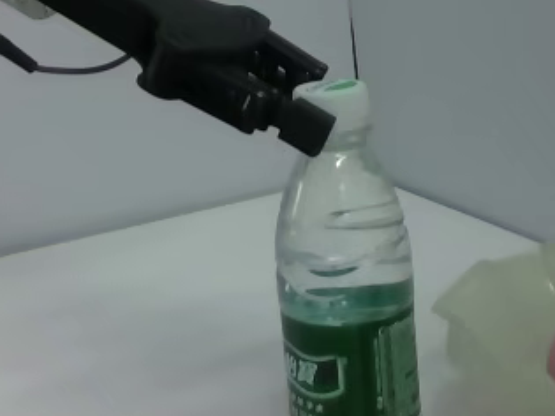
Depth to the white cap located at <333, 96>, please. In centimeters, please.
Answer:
43.6
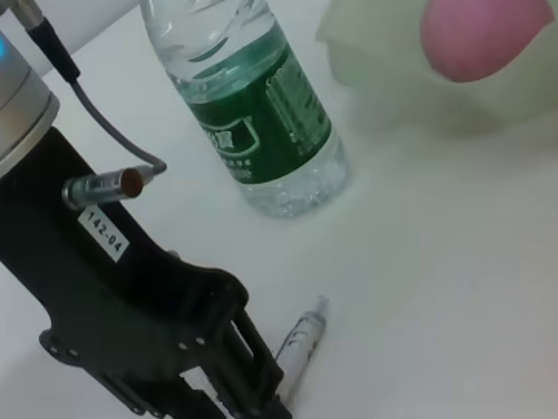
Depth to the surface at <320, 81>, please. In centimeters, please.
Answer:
60.1
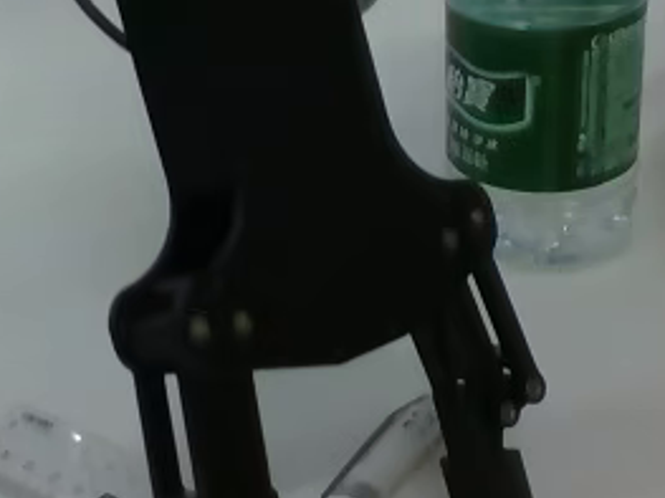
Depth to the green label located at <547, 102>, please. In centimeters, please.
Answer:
45.1
